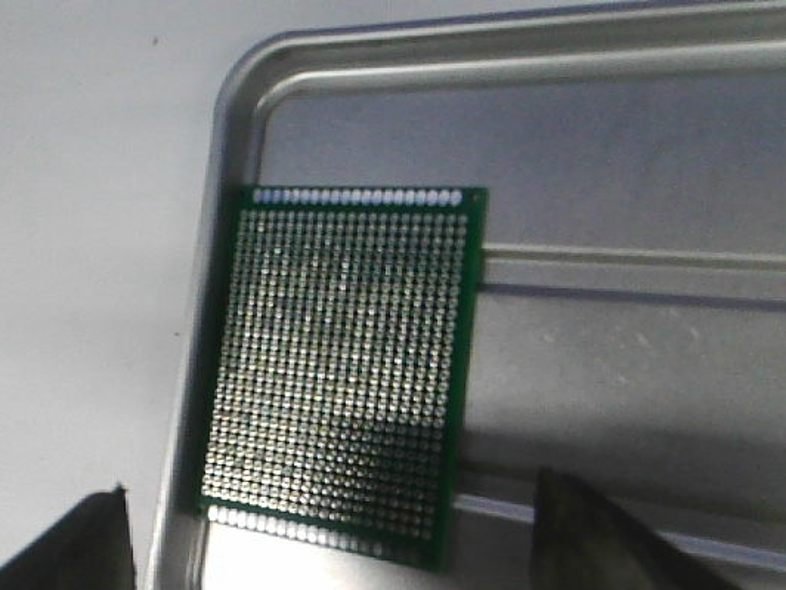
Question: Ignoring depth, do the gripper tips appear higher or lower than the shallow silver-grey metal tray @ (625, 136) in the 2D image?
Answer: lower

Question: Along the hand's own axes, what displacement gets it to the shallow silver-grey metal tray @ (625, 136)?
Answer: 59 millimetres to the right; 57 millimetres up; 55 millimetres forward

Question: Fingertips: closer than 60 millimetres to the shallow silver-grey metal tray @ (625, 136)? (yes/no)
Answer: no

